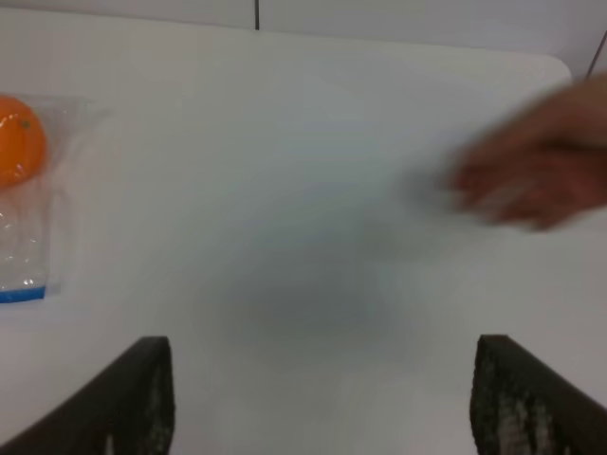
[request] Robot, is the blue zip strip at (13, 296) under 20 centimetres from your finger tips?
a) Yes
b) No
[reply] b
